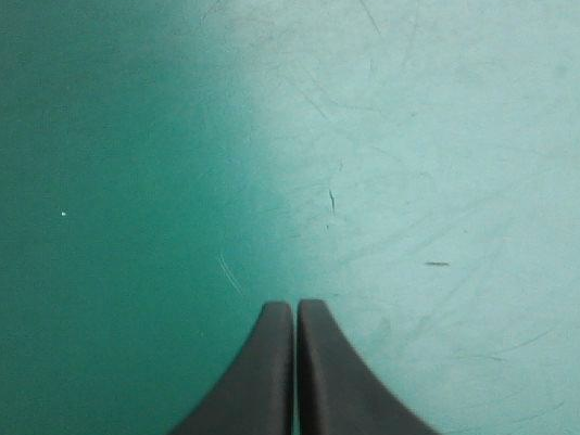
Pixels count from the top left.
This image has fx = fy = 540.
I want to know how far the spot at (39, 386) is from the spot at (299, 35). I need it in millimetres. 194 mm
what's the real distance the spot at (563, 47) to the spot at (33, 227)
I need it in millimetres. 253 mm
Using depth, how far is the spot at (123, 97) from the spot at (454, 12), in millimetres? 163 mm
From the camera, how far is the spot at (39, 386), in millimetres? 225 mm
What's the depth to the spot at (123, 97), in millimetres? 257 mm
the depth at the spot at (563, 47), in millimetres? 243 mm
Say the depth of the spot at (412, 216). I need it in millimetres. 230 mm
